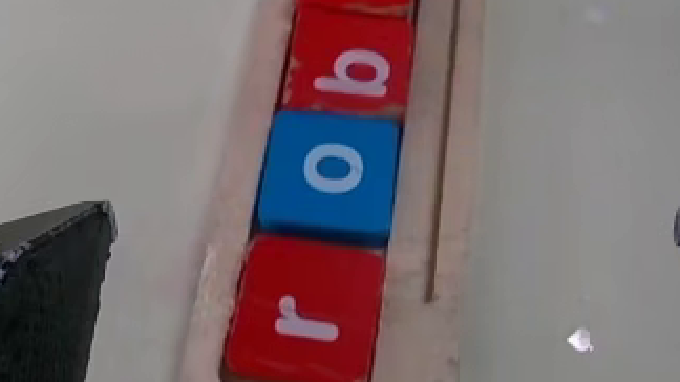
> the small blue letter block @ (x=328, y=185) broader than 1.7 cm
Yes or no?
Yes
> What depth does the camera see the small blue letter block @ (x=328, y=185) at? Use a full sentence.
From the viewpoint of this photo, the small blue letter block @ (x=328, y=185) is 19.5 cm away.
